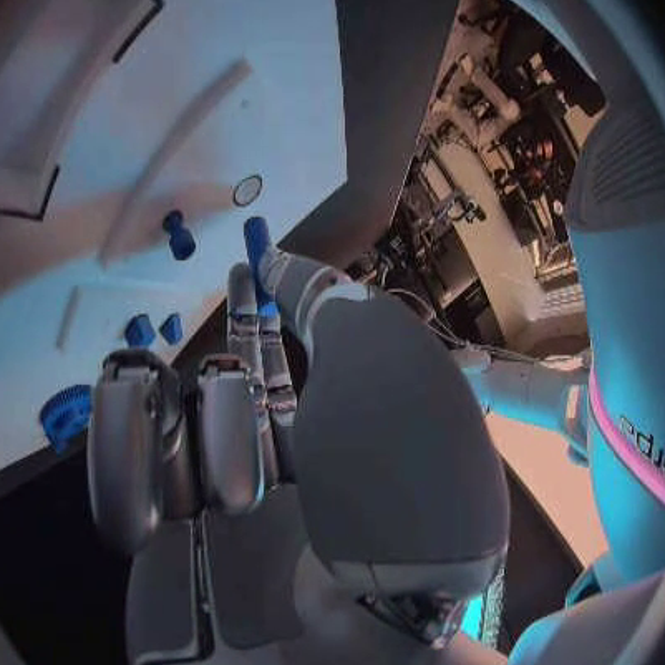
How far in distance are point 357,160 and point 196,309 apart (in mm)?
198

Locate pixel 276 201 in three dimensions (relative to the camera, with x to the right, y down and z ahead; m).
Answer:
(-0.043, -0.084, 0.164)

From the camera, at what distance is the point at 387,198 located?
0.37 m

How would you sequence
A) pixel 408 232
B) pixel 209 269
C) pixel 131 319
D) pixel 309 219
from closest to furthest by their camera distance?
pixel 131 319, pixel 209 269, pixel 309 219, pixel 408 232

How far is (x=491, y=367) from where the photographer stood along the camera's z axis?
15.36 inches

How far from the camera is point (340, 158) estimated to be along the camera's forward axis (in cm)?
17.8

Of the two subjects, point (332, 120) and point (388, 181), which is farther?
point (388, 181)

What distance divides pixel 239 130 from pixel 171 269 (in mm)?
86

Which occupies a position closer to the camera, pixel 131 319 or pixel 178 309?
pixel 131 319

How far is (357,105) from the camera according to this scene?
133 millimetres

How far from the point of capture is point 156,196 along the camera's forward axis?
8.0 cm

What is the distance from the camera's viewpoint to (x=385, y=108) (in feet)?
0.51

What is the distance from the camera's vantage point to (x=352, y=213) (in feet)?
1.03

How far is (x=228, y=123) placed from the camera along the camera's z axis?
0.269ft

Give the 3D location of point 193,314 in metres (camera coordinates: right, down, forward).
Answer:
(-0.137, -0.016, 0.195)

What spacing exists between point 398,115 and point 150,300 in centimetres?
25.2

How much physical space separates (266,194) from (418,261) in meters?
0.54

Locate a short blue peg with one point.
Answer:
(256, 251)
